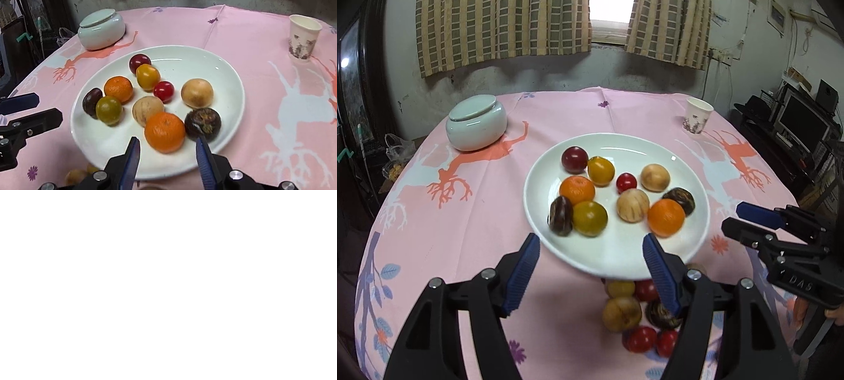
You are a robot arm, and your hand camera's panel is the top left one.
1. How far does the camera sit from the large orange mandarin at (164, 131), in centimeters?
Roughly 19 centimeters from the viewpoint.
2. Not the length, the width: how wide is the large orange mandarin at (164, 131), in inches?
It measures about 2 inches.
